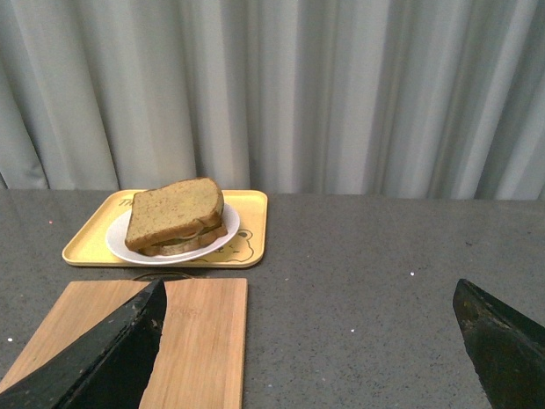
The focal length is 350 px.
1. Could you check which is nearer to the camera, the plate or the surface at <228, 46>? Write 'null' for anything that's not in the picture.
Between the surface at <228, 46> and the plate, the nearer to the camera turns out to be the plate.
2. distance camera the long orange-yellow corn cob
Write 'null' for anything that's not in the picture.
null
